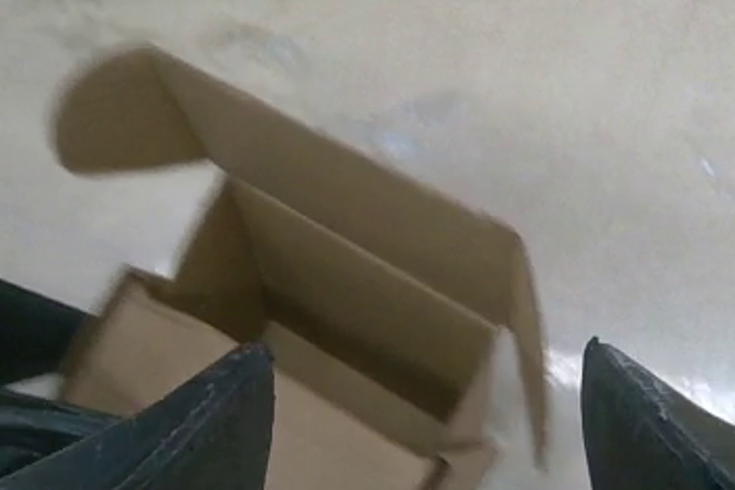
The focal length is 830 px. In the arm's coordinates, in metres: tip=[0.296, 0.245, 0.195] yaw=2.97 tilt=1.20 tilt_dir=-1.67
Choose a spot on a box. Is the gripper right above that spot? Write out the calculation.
Box: at (380, 290)
Where the gripper would land: (511, 452)
Gap right in the picture ≈ -0.032 m
Gap up in the picture ≈ 0.042 m
Picture right, in the arm's axes = (cos(yaw), sin(yaw)) = (cos(2.97), sin(2.97)) = (-0.985, 0.171)
Picture up, in the arm's axes = (-sin(yaw), cos(yaw)) = (-0.171, -0.985)
Move = gap right · picture right + gap up · picture up = -0.032 · (-0.985, 0.171) + 0.042 · (-0.171, -0.985) = (0.024, -0.047) m
Target = tip + move = (0.296, 0.245) + (0.024, -0.047) = (0.320, 0.198) m
Length of the move = √(0.024² + (-0.047)²) = 0.053 m
Lined up (within 0.02 m)? 0.053 ≥ 0.02, so no
